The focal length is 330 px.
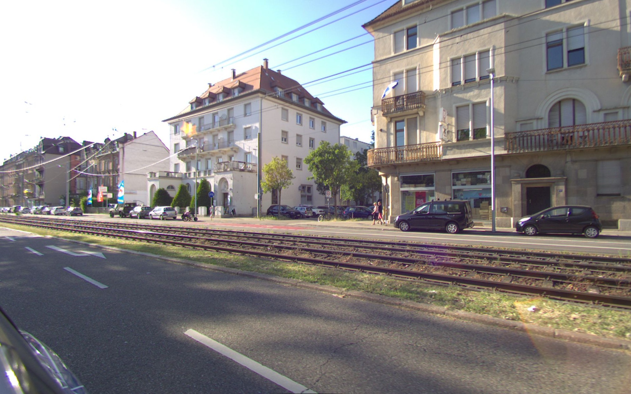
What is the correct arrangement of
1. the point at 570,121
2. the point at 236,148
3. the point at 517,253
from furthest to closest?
the point at 236,148 → the point at 570,121 → the point at 517,253

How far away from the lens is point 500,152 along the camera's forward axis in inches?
788

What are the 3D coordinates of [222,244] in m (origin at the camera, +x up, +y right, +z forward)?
(-1.82, -3.39, 12.68)

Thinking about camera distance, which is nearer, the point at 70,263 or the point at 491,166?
the point at 70,263

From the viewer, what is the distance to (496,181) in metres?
20.8

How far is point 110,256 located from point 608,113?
23.9 m

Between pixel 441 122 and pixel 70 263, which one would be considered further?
pixel 441 122

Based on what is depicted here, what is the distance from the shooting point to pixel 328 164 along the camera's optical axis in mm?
29739

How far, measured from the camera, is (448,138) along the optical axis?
2189cm

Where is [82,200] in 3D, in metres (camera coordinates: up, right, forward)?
(-0.84, -45.97, 66.03)

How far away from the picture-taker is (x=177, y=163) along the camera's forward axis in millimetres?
55905

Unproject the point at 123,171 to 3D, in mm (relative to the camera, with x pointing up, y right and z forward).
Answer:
(5077, -40594, 71177)

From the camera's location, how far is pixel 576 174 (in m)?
18.4

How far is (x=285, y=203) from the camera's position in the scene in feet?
155

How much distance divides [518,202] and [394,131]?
9643 millimetres

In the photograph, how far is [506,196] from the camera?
2045 cm

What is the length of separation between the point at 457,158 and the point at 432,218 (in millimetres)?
5695

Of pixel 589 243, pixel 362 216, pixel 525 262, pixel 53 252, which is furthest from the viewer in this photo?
pixel 362 216

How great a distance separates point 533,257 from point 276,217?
97.6 ft

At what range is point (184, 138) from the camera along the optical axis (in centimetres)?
5445

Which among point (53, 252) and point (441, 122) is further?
point (441, 122)

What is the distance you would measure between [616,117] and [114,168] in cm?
8071

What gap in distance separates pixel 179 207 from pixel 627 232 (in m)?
44.8
